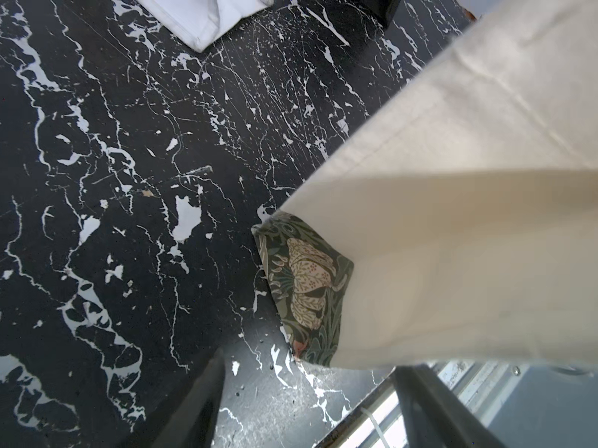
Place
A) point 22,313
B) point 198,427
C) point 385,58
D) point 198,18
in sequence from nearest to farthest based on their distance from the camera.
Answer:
point 198,427
point 22,313
point 198,18
point 385,58

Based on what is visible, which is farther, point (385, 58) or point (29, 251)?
point (385, 58)

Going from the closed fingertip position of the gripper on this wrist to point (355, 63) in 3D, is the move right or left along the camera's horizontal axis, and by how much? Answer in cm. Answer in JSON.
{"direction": "right", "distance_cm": 7.9}

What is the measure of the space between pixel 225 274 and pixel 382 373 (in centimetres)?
17.8

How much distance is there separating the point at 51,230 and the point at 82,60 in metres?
0.163

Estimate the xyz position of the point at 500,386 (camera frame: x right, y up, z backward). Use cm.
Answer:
(22.8, -17.2, -27.5)

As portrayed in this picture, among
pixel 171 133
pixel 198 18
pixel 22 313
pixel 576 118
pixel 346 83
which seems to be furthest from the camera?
pixel 346 83

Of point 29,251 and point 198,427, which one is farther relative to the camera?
point 29,251

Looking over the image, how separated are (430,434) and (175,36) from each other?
0.382 meters

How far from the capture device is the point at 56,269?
20.3 cm

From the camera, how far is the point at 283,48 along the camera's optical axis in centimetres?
32.9

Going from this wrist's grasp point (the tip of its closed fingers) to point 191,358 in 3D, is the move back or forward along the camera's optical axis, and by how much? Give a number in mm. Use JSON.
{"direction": "forward", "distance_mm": 113}

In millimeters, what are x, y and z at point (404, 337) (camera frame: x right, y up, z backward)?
(46, -46, -107)

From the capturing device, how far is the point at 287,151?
0.287 m

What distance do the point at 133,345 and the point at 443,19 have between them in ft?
2.189

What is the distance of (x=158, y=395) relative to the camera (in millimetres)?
198

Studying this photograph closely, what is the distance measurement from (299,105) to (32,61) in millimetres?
257

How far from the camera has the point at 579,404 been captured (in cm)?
29.8

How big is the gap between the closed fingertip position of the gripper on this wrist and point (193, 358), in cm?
15.4

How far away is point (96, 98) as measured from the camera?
0.808ft

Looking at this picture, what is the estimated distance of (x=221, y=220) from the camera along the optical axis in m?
0.246

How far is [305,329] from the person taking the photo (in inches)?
8.73

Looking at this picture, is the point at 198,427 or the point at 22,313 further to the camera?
the point at 22,313

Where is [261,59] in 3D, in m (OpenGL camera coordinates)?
(-0.046, 0.194, -0.314)

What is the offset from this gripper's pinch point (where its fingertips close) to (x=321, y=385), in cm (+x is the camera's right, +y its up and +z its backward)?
(1.6, -8.8, -13.3)

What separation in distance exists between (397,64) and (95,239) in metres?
0.442

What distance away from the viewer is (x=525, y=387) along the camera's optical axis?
0.284 metres
